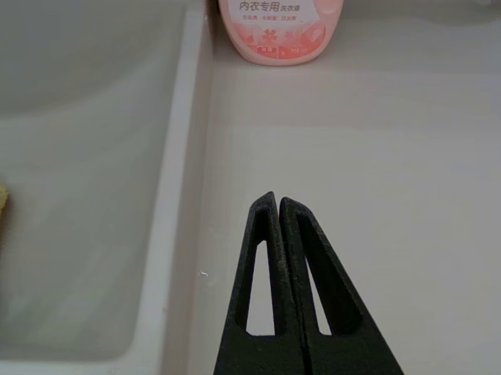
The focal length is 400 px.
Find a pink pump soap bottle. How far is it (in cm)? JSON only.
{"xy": [279, 30], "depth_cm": 35.1}
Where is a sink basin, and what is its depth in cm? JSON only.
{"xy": [45, 89], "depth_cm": 40.7}
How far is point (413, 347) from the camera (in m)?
0.255
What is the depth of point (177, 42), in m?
0.337
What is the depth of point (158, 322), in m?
0.212
